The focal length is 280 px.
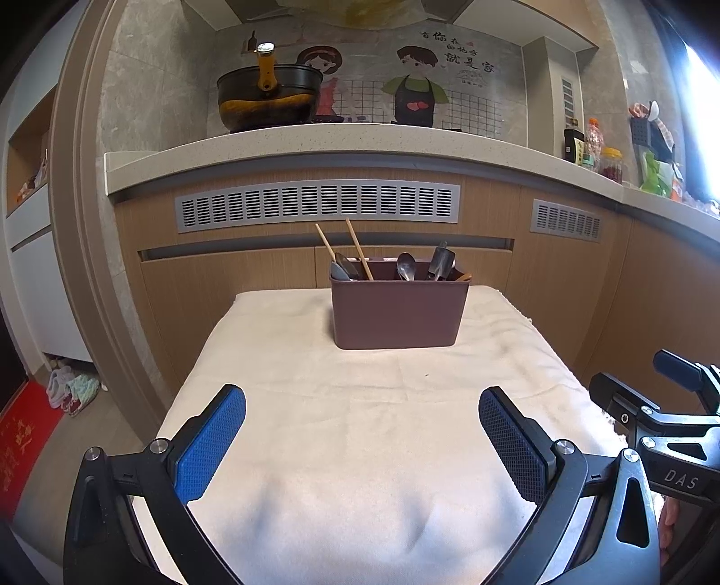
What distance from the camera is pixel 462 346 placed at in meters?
0.389

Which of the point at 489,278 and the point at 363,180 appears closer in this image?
the point at 363,180

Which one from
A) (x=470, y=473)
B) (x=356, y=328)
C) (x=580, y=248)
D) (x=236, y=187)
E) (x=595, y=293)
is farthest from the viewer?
(x=595, y=293)

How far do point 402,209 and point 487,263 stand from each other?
0.755 ft

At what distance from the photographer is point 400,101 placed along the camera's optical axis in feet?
2.793

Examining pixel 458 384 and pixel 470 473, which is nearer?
pixel 470 473

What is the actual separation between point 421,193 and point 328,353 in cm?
34.7

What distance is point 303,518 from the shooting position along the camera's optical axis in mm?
171

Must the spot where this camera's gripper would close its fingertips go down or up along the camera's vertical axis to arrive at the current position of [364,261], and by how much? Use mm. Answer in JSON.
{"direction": "up", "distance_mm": 97}

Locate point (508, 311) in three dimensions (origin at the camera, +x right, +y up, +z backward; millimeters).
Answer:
(275, -13, -464)

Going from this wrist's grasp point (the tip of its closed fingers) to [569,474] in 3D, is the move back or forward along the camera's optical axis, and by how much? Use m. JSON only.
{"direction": "back", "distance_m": 0.081}

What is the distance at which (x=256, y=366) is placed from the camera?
1.130 feet

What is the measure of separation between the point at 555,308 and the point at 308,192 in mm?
699

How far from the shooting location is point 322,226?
0.514m

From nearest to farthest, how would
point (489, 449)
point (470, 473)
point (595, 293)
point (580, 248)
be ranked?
point (470, 473)
point (489, 449)
point (580, 248)
point (595, 293)

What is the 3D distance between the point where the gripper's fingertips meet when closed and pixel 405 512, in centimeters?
14.8

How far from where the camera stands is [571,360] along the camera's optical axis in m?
0.743

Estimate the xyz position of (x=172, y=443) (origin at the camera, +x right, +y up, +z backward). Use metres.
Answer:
(-0.061, -0.045, -0.066)

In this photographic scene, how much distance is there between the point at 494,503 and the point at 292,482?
0.179m

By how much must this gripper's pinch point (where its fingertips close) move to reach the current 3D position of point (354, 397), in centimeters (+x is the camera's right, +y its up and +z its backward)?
(-0.7, -7.1, -17.1)

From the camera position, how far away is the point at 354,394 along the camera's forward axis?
30.6 cm

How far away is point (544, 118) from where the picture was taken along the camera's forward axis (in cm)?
75.9

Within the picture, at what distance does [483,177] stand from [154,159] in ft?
2.218

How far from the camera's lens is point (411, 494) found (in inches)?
7.60

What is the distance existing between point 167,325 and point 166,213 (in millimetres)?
286

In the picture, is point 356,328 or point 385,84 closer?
point 356,328

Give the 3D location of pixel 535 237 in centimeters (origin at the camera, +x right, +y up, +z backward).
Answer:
(41.1, 15.7, -54.6)
